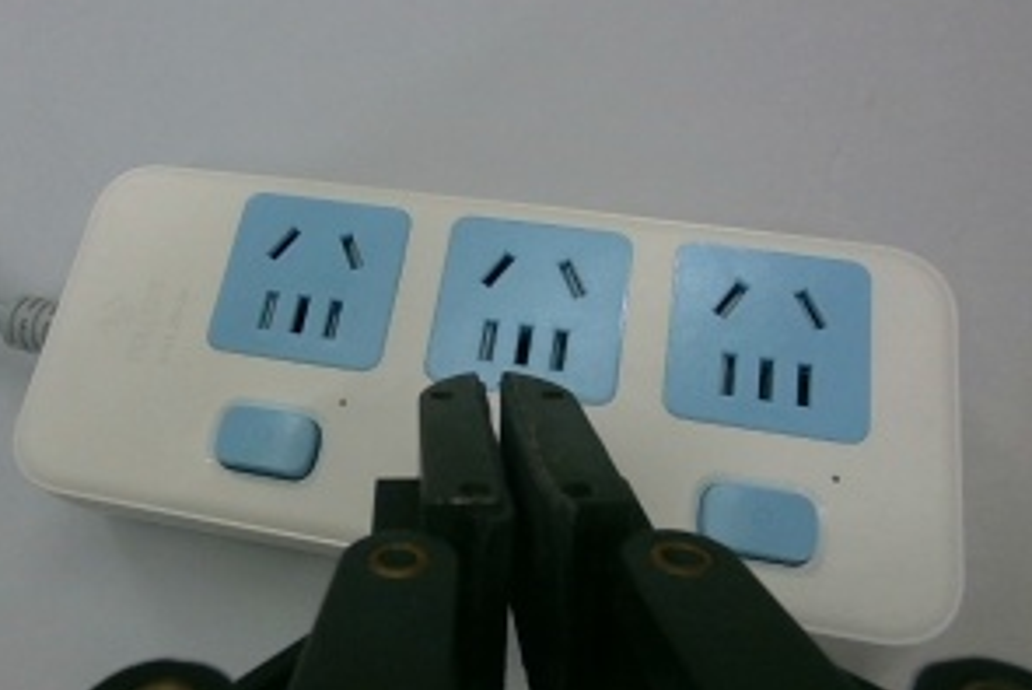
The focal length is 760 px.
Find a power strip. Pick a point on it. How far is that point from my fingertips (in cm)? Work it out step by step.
Where the fingertips would meet: pixel (495, 436), depth ≈ 11.4 cm
Power strip: pixel (278, 299), depth ≈ 14.5 cm
Ahead = object depth − fingertip depth = 14.5 − 11.4 = 3.1 cm
Right of the fingertips ≈ -3.9 cm
Down from the fingertips ≈ -2.4 cm
Total distance = √(ahead² + right² + down²) = √(3.1² + (-3.9)² + (-2.4)²) = 5.5 cm
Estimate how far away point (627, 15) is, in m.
0.197
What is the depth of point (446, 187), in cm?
18.4
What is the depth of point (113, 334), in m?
0.146
